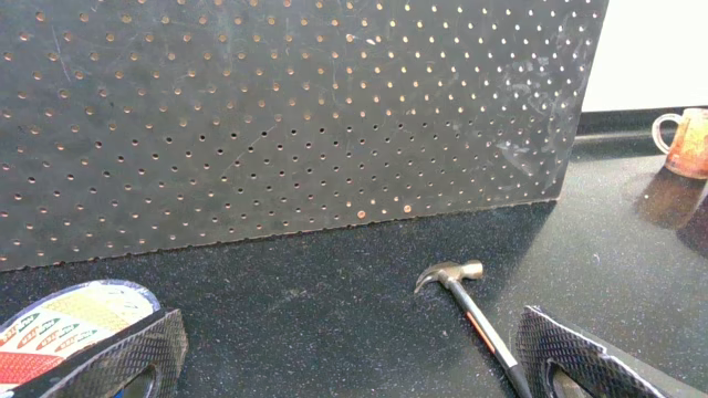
the spot at pixel (167, 179) camera distance: 0.30 meters
depth at the spot at pixel (238, 286): 0.30 meters
lens-to-spot at pixel (345, 328) distance: 0.26 meters
the spot at pixel (314, 323)-to-spot at pixel (561, 37) depth gap: 0.09 meters
closer: the spot at pixel (206, 111) or the spot at pixel (438, 144): the spot at pixel (206, 111)
point-to-point distance the spot at pixel (345, 328)–the spot at pixel (314, 323): 0.02 meters
Euclidean distance the spot at pixel (167, 179) to the spot at pixel (206, 111): 0.07 meters
real distance the spot at pixel (438, 144) to the spot at pixel (238, 286): 0.23 meters
